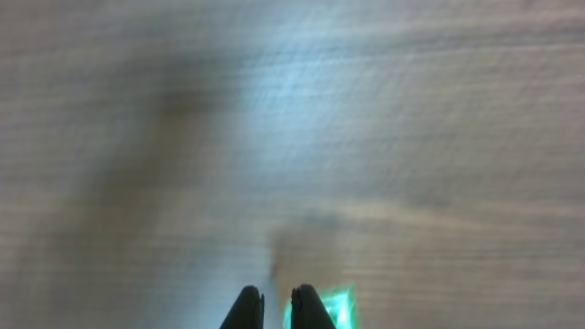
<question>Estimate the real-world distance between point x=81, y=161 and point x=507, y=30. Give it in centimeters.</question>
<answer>20.6 centimeters</answer>
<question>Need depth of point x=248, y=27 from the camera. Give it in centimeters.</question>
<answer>15.7 centimeters</answer>
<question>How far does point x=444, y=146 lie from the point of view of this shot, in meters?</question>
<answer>0.182 meters</answer>
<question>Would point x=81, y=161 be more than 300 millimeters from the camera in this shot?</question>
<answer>no</answer>
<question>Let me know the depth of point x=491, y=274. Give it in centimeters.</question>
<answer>19.8 centimeters</answer>
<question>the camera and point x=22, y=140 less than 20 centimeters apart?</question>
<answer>yes</answer>
